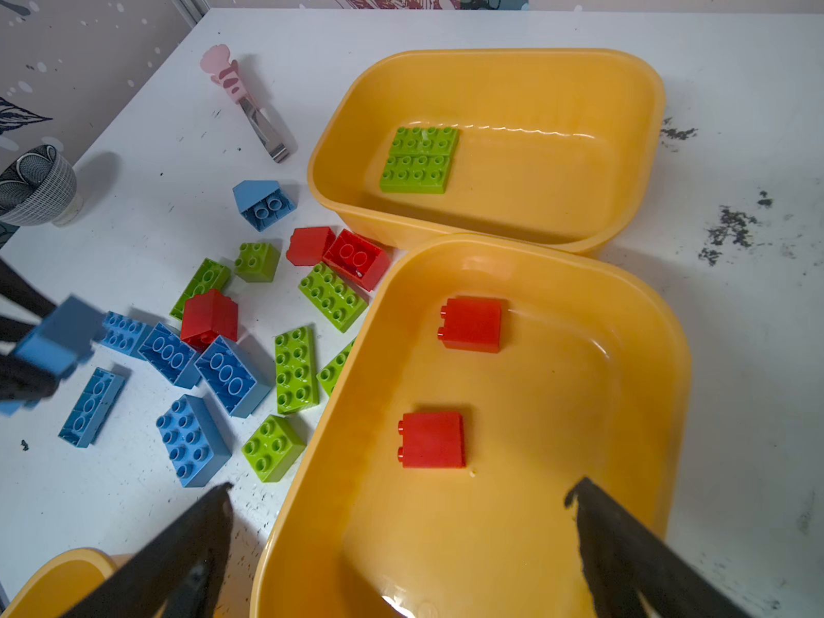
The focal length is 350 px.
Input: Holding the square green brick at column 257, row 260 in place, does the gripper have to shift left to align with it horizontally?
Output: Yes.
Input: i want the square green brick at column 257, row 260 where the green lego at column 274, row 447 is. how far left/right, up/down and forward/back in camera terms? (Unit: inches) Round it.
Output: Right 2 inches, down 5 inches, back 3 inches.
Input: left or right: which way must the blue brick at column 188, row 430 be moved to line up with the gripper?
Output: Right.
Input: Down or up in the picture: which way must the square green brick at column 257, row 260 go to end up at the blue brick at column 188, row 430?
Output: Down.
